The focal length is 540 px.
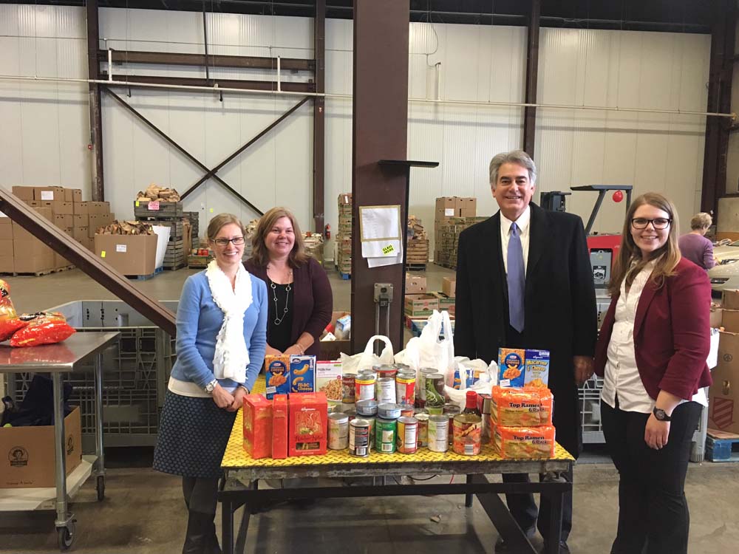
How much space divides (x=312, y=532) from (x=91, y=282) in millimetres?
7496

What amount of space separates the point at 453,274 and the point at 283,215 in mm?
8109

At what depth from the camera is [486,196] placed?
473 inches

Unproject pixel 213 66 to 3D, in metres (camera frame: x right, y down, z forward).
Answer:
(-3.16, -4.28, 10.92)

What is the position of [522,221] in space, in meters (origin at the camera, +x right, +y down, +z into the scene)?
(0.64, -0.23, 2.23)

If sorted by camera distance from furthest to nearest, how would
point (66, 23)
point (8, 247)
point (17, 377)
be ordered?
point (66, 23)
point (8, 247)
point (17, 377)

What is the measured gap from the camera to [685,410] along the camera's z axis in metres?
1.84

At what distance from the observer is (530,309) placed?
86.0 inches

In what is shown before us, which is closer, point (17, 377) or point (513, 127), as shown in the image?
point (17, 377)

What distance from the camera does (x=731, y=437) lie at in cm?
344

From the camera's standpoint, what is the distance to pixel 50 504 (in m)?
2.46

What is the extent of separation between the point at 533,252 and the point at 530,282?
4.7 inches

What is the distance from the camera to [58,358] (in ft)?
7.80

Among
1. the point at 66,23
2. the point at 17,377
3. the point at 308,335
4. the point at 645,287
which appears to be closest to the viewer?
the point at 645,287

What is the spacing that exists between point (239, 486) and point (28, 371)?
3.71ft

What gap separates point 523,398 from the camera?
5.31 ft

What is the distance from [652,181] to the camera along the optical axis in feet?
40.4

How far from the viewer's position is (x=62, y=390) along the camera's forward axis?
2.52 meters

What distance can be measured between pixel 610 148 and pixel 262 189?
7.76 metres

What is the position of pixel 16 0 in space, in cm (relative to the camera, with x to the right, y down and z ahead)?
(-687, -539, 1048)

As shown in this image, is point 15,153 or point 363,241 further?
point 15,153

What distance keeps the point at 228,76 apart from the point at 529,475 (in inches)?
407

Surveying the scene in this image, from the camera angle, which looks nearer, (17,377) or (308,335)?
(308,335)
